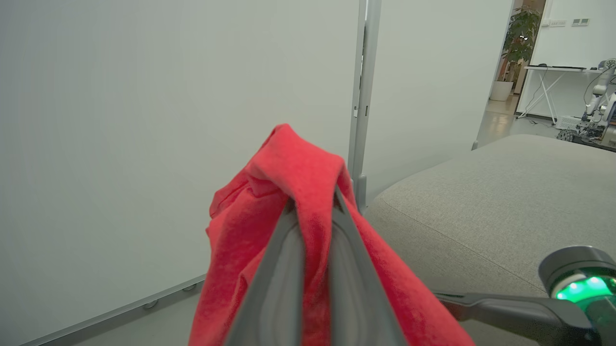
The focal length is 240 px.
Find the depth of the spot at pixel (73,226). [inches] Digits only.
17.1
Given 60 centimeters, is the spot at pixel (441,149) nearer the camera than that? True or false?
False.
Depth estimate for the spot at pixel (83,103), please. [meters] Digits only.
0.382
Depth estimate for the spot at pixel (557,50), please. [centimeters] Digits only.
270.6
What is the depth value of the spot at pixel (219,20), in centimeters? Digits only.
45.3
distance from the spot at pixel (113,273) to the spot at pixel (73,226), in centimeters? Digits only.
14.5
